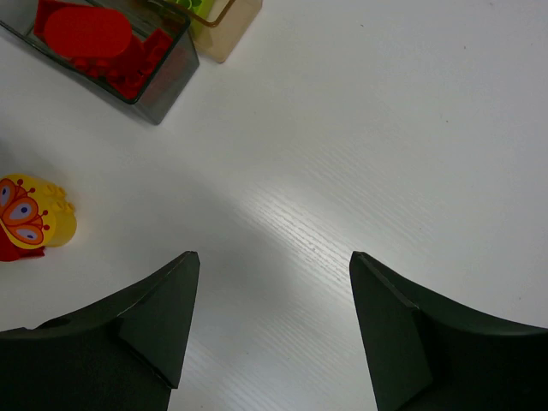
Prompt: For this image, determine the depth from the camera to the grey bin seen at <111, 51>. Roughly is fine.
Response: Estimated at 25 centimetres.

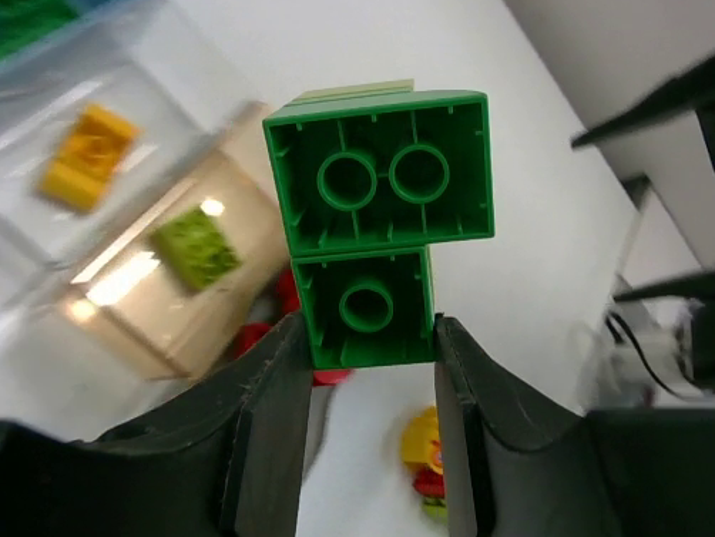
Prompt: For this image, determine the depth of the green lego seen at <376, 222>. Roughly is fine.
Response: Estimated at 14 centimetres.

